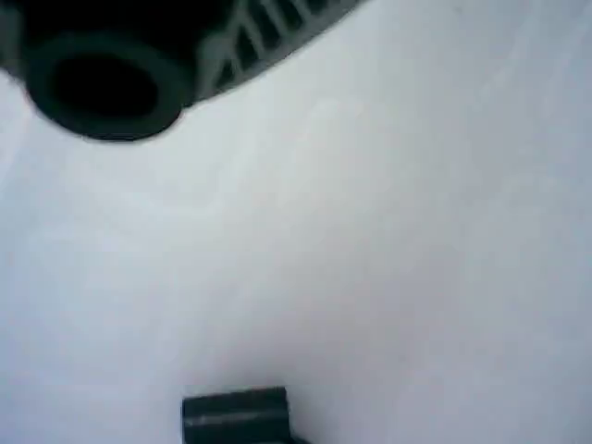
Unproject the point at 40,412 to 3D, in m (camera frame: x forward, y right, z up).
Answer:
(0.273, -0.163, -0.128)

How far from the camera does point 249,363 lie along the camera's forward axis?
290 millimetres

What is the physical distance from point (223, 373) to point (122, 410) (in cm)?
6.8

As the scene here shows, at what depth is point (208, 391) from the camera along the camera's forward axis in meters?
0.28

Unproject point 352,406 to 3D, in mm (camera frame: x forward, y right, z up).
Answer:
(290, 43, -131)

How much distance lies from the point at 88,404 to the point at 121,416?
2.3 cm

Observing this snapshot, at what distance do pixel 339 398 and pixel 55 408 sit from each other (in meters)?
0.19

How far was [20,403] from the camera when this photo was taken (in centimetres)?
27.3

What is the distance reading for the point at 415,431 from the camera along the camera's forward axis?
0.951 ft

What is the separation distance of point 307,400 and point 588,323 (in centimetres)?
21.4

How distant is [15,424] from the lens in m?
0.27

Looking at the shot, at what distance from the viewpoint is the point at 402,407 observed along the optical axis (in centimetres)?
29.2

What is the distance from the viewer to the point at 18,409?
0.27m

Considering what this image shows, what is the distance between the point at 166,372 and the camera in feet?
0.93

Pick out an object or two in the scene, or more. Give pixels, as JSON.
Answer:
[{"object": "black sleeve", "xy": [103, 88]}]
